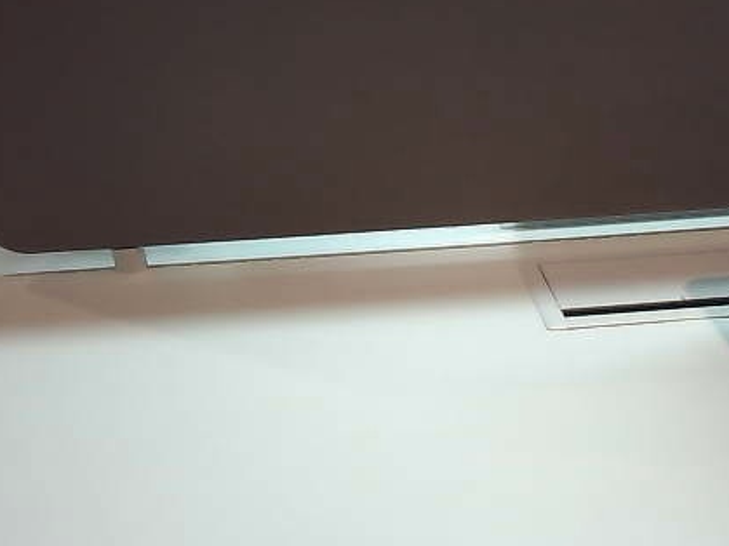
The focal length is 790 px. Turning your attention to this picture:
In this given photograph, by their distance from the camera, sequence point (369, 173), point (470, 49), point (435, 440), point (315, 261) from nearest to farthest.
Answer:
point (435, 440), point (470, 49), point (369, 173), point (315, 261)

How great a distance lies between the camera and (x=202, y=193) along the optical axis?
610 mm

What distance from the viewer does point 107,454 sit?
421mm

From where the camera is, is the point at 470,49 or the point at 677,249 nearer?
the point at 470,49

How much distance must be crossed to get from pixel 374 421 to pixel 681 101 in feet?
1.109

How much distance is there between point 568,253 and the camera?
61.3 cm

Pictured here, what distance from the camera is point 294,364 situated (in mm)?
489

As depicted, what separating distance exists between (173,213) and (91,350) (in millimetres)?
133

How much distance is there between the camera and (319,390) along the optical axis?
0.458m

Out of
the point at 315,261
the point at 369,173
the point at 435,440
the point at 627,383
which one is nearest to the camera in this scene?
the point at 435,440

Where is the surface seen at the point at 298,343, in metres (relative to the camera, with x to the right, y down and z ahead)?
(-0.042, 0.046, 0.516)

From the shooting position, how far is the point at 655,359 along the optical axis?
0.456 meters

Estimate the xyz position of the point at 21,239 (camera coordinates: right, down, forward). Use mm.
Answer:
(-256, -24, 632)

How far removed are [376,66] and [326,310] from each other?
17.3cm

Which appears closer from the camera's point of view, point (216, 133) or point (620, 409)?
point (620, 409)

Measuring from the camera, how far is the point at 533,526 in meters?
0.337

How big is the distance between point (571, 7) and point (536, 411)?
287 mm

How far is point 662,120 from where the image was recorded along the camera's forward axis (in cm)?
57.4

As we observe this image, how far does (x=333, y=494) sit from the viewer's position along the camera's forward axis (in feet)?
1.218

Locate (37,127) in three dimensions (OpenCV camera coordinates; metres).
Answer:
(-0.226, -0.101, 0.589)

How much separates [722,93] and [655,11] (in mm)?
82

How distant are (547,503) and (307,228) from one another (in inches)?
13.04

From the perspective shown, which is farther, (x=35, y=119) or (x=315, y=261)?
(x=315, y=261)
